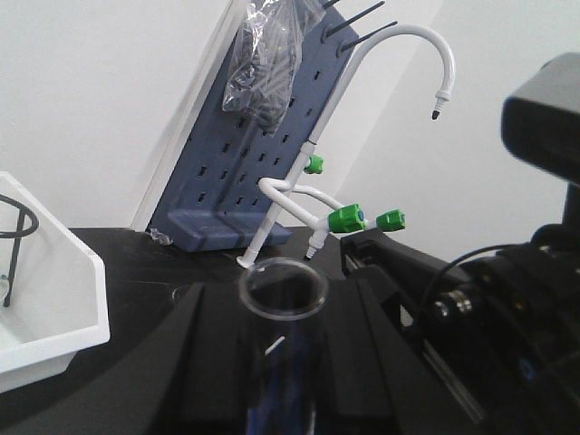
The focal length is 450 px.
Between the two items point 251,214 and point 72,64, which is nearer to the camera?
point 72,64

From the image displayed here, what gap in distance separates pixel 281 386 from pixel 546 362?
72mm

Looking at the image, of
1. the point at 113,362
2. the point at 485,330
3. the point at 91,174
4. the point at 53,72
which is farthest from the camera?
the point at 91,174

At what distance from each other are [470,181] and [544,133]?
48.79 inches

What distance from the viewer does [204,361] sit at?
0.088m

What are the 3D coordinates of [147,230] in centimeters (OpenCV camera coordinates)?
(-24.3, 5.7, 81.7)

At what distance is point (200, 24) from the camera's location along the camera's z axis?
2.302ft

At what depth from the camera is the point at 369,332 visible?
0.101 m

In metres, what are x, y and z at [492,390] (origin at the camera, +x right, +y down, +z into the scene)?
(0.071, 0.064, 0.150)

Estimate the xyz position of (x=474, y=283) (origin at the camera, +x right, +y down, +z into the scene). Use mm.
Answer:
(59, 25, 136)

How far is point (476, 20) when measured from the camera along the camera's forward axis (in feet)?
4.166

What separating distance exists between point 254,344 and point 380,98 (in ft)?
4.409

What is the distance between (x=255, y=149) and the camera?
945 mm

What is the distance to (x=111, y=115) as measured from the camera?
2.156 ft

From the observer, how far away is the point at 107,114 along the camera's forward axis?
650 millimetres

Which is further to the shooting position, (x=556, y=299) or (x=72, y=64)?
(x=72, y=64)

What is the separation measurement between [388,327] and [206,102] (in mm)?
712

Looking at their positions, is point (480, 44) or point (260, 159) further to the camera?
point (480, 44)

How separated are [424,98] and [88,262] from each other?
115.9cm

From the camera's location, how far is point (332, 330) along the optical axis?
9.6cm

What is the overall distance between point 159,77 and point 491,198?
0.961m

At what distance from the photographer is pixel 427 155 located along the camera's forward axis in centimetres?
133.1

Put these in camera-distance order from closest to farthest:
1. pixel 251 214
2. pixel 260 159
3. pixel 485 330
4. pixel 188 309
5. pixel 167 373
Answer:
1. pixel 167 373
2. pixel 188 309
3. pixel 485 330
4. pixel 260 159
5. pixel 251 214
